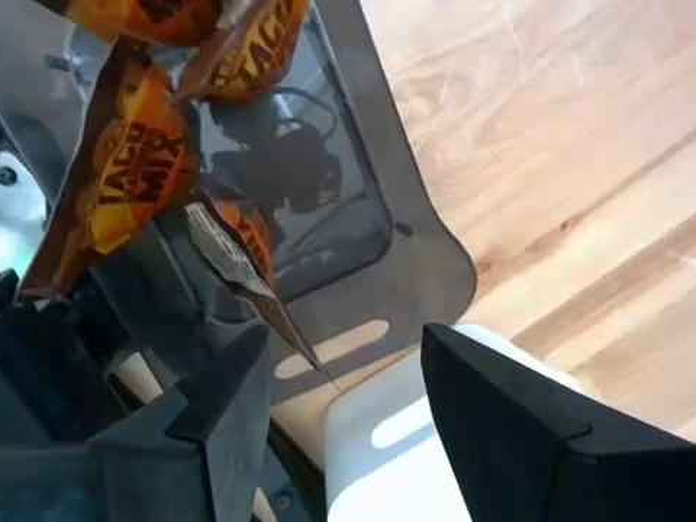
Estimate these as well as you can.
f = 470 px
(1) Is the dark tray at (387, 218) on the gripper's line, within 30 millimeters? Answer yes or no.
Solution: no
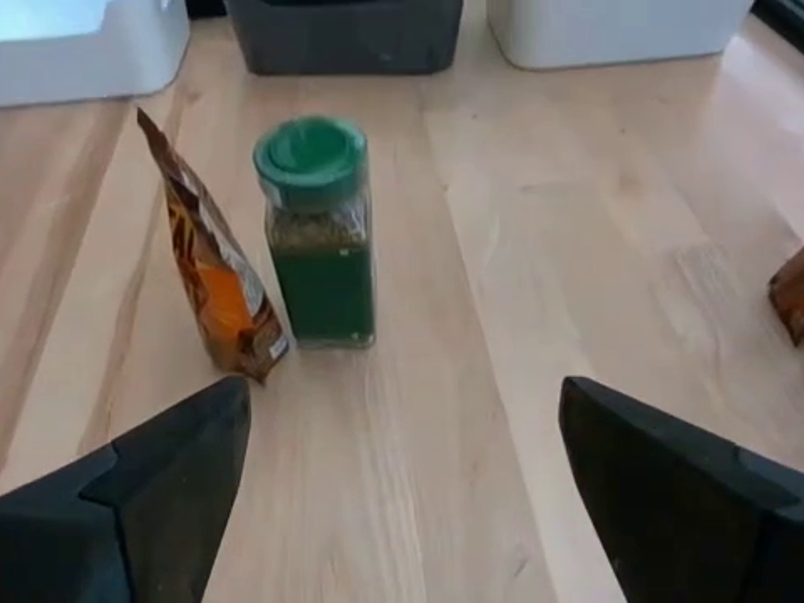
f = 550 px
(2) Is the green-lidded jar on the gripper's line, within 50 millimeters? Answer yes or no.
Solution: yes
